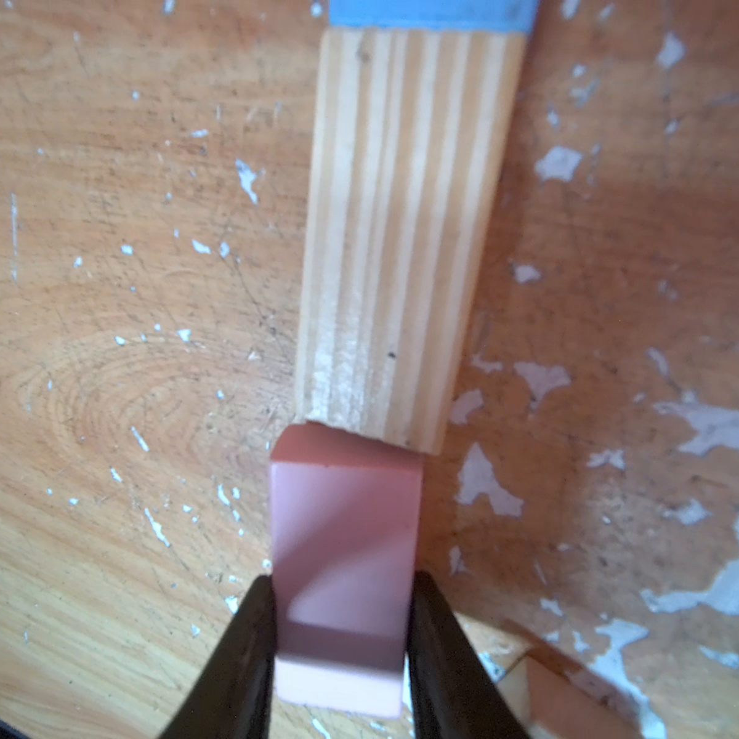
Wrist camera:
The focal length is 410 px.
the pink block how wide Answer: Approximately 1.1 in
